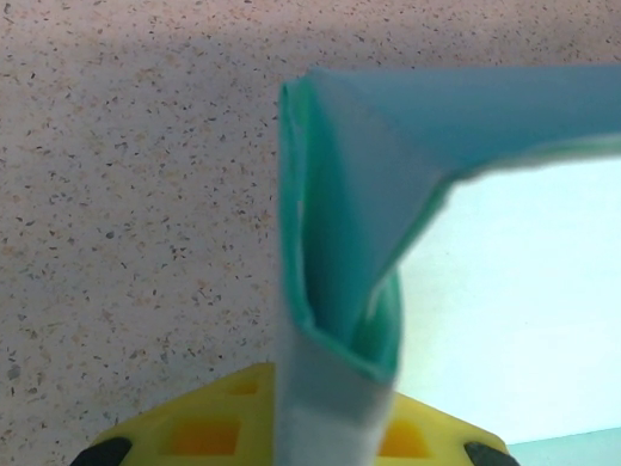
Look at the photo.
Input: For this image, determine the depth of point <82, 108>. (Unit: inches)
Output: 8.3in
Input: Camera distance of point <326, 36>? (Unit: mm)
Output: 274mm
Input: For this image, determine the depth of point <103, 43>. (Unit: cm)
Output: 22.5cm
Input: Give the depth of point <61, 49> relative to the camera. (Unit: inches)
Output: 8.5in
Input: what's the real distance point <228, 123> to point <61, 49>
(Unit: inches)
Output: 3.4in
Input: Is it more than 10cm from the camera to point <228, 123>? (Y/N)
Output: Y
